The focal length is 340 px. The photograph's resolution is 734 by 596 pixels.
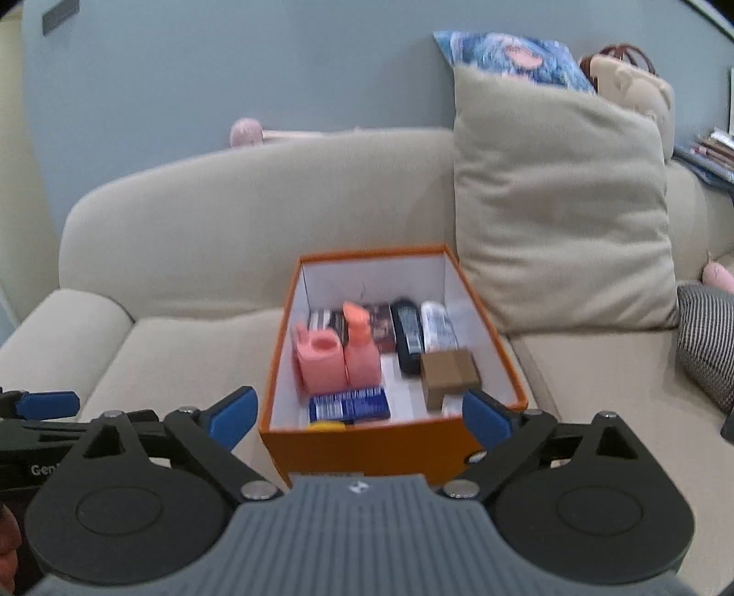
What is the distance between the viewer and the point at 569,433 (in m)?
0.074

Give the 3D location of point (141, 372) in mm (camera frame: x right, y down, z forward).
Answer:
(-363, 98, 453)

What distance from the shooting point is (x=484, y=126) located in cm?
40.4

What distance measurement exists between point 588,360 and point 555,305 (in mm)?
93

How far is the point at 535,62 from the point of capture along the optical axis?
1.435 feet

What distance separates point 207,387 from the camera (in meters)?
0.426

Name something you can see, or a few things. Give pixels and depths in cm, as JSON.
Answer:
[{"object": "grey-blue wall", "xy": [230, 69], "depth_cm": 54.7}, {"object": "beige sofa", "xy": [193, 257], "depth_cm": 55.5}, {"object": "plain cushion", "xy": [560, 216], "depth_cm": 41.6}, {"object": "patterned pillow", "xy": [509, 55], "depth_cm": 44.7}]

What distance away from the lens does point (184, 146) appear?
633 mm

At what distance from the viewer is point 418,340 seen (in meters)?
0.413

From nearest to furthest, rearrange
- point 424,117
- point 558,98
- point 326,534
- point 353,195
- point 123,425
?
point 326,534 → point 123,425 → point 558,98 → point 353,195 → point 424,117

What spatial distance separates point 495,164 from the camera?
419mm

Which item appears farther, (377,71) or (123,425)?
(377,71)

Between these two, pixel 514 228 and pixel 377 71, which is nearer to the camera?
pixel 514 228

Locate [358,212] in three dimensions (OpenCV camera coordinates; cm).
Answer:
(-1.3, -15.9, 53.5)

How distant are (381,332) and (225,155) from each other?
425 mm

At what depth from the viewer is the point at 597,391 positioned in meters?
0.346

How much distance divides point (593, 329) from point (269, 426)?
0.467 metres

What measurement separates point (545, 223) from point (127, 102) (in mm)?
930
